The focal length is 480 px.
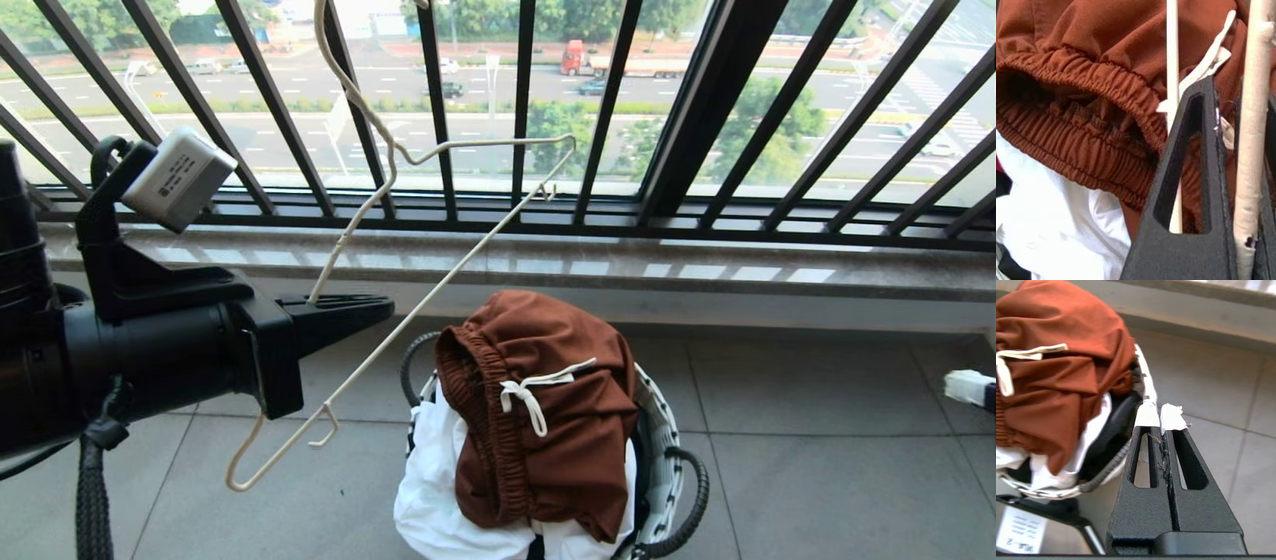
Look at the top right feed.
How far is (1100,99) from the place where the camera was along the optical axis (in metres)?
0.345

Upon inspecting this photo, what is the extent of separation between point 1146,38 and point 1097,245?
0.538 feet

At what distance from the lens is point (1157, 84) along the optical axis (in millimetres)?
347

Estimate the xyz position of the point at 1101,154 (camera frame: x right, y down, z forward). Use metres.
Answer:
(-0.022, 0.009, 0.331)

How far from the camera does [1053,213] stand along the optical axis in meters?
0.377

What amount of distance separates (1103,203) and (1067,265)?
56 millimetres

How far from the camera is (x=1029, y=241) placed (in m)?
0.387

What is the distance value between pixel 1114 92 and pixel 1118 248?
5.34 inches

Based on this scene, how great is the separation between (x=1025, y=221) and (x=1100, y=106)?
0.116 metres

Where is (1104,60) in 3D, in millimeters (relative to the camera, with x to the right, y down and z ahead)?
(-22, -57, 341)

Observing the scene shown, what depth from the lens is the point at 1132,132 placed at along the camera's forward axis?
1.117 ft

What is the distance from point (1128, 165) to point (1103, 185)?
0.023 m

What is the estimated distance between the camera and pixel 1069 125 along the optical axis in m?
0.340

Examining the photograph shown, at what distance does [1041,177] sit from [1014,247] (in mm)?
62

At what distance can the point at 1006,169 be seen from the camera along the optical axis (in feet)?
1.261

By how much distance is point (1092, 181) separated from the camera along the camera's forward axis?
13.20 inches

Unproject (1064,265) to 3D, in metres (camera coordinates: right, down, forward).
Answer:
(-0.053, 0.095, 0.382)

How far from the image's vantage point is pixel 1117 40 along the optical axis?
13.59 inches
